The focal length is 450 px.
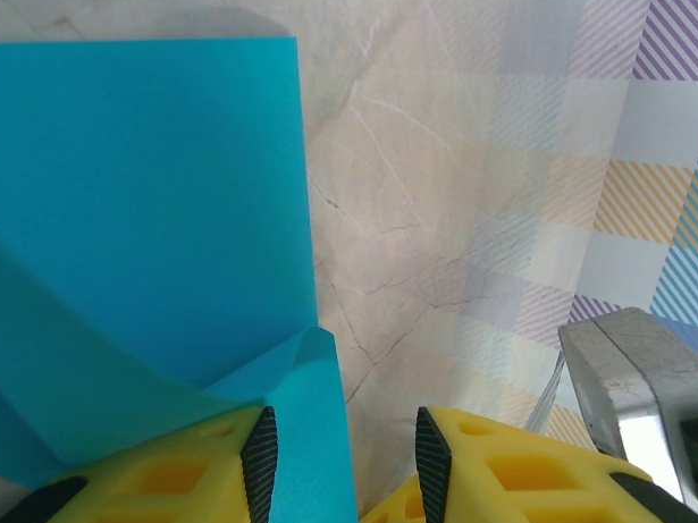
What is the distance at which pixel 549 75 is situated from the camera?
212 mm

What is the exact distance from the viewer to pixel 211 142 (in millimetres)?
69

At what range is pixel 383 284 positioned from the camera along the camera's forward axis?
13.0 centimetres

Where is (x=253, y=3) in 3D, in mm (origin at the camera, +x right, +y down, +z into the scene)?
(-15, -41, 70)

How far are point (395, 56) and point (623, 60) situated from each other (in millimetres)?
363

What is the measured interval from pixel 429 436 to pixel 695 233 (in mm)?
553

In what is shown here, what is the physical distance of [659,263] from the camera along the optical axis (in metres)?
0.52

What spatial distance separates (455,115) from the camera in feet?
0.46

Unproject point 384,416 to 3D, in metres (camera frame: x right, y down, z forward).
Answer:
(0.012, 0.055, 0.156)

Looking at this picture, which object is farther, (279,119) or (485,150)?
(485,150)

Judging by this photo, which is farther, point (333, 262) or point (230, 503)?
point (333, 262)

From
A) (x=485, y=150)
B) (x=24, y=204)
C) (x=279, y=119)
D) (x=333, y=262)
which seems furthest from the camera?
(x=485, y=150)

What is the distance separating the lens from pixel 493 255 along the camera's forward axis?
0.21 m

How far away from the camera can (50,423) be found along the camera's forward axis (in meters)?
0.06

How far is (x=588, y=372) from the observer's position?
11.6cm

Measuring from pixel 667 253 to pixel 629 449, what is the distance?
0.51m

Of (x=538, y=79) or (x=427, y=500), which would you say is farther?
(x=538, y=79)

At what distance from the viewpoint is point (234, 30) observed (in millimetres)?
68

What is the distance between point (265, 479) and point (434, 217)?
9.5cm

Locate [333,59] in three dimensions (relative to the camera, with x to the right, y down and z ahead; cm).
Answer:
(-0.3, -4.0, 8.8)

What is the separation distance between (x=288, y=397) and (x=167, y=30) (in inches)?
2.72

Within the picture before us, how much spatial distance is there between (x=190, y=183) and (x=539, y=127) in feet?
0.66

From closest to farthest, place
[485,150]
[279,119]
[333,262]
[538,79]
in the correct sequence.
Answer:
[279,119] → [333,262] → [485,150] → [538,79]
